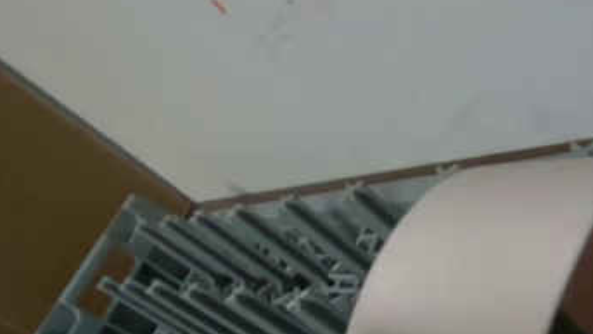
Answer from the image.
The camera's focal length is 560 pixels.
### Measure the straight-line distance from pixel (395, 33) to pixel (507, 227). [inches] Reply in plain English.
The estimated distance from pixel (507, 227) to pixel (395, 33) is 7.8 inches.

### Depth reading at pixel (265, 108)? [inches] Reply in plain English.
From where the picture was taken, pixel (265, 108) is about 16.5 inches away.

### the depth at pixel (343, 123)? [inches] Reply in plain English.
From the viewpoint of this photo, pixel (343, 123) is 15.1 inches away.

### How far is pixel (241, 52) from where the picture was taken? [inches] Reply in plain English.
Pixel (241, 52) lies at roughly 15.0 inches from the camera.

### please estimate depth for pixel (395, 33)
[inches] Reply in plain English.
The camera sees pixel (395, 33) at a depth of 11.6 inches.

